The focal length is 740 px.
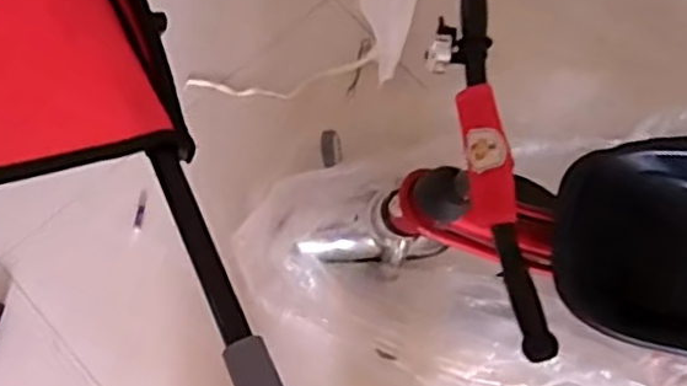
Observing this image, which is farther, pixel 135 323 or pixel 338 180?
pixel 135 323

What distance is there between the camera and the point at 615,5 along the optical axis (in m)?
1.48

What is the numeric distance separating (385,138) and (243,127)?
0.885ft

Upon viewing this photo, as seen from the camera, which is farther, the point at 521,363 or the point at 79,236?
the point at 79,236

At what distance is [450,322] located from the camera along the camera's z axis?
3.597ft

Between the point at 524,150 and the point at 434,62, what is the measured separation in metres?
0.32

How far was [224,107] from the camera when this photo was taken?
4.590 ft

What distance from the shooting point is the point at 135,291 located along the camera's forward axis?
130.6 centimetres

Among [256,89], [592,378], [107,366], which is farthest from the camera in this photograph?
[256,89]

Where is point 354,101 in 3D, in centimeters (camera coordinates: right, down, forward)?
(2.1, -17.5, 140.7)

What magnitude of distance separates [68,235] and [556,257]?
0.85 m

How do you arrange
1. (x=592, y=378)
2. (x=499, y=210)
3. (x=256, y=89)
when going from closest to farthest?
(x=499, y=210) → (x=592, y=378) → (x=256, y=89)

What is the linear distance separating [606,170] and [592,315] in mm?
190

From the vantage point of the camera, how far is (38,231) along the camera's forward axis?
1302 millimetres

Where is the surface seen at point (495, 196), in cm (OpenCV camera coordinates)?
(14.2, 0.3, 68.9)

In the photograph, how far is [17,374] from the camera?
124.8cm

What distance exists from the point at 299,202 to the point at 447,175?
263 mm

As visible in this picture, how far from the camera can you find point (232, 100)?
1.40m

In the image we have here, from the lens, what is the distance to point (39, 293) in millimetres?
1284

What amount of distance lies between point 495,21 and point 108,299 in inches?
35.65

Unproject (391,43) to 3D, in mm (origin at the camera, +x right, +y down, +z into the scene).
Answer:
(94, -293, 1446)

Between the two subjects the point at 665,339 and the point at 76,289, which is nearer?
the point at 665,339

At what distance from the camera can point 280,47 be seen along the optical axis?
1.47 metres
